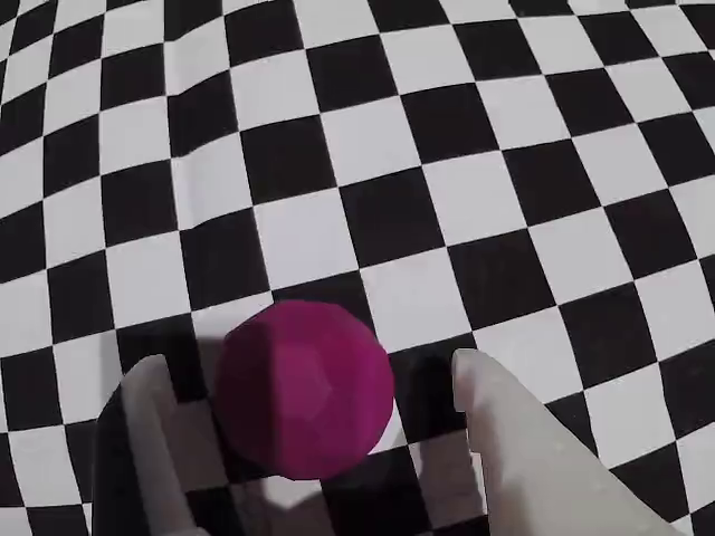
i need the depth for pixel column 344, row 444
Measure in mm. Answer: ~100mm
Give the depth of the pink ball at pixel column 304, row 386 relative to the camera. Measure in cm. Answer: ~9.7cm
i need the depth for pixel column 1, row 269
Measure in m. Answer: ~0.133m
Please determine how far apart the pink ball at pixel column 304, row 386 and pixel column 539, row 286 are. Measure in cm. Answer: ~6.2cm
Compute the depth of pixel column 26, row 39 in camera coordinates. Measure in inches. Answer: ~6.1in
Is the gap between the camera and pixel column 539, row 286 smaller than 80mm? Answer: no
